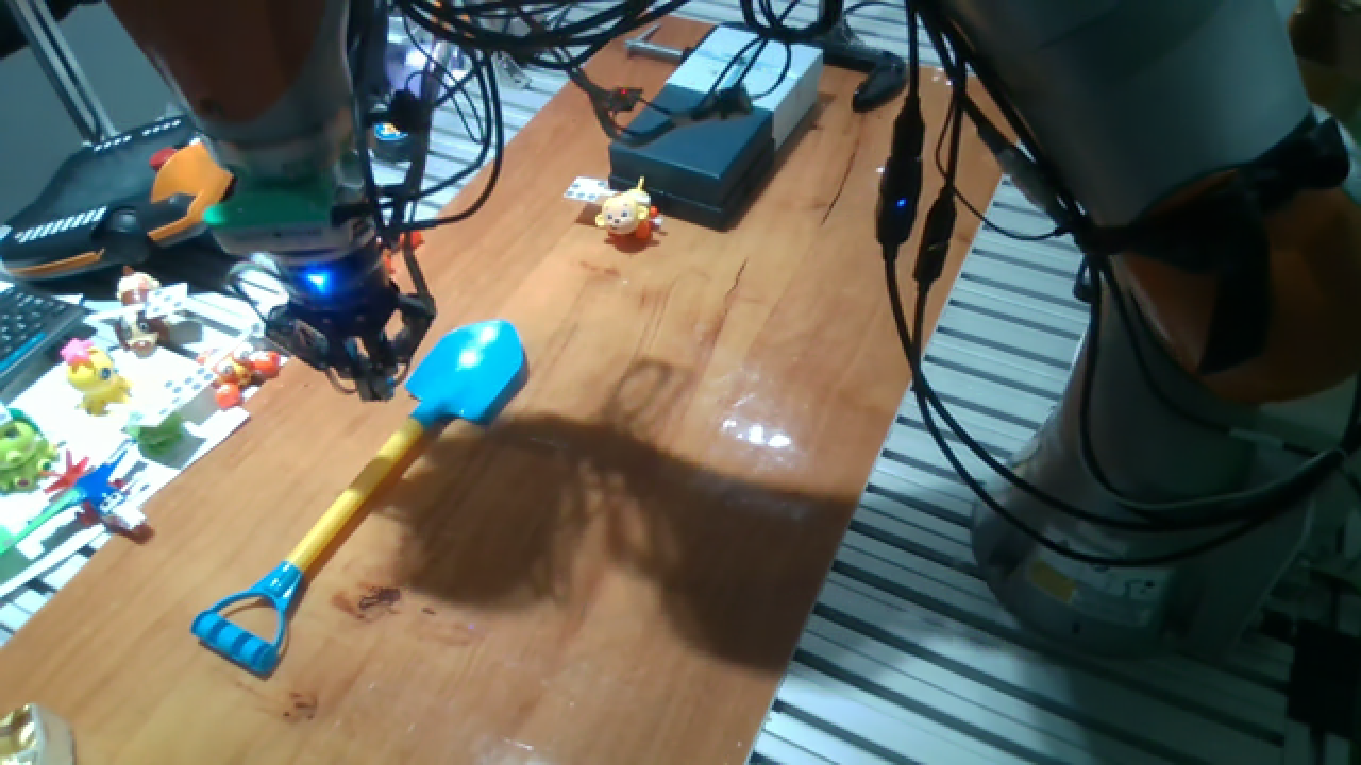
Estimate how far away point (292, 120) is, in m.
0.604
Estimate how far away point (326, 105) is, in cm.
61.6
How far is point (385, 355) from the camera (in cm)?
80.5
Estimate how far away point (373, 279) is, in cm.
73.4
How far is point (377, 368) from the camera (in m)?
0.807
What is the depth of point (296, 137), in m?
0.614
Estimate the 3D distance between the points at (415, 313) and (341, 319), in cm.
5.7
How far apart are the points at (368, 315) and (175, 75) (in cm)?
23.7
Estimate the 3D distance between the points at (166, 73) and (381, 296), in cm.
22.6
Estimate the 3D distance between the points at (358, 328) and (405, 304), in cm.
4.0
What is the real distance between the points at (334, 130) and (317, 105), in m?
0.025
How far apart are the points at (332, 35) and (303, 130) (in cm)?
6.2
